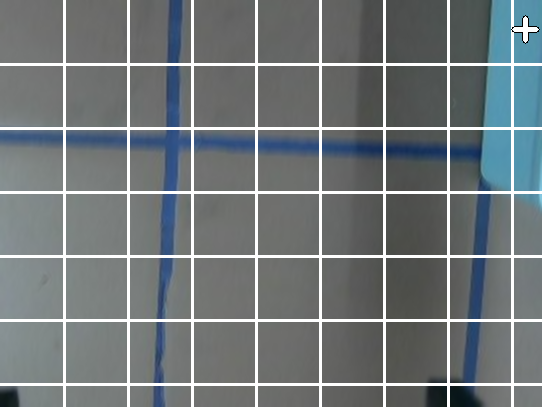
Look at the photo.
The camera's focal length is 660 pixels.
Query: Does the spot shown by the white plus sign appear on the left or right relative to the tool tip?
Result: Right
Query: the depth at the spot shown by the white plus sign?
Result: 434 millimeters
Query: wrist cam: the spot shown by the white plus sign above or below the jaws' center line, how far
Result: 117 millimeters up
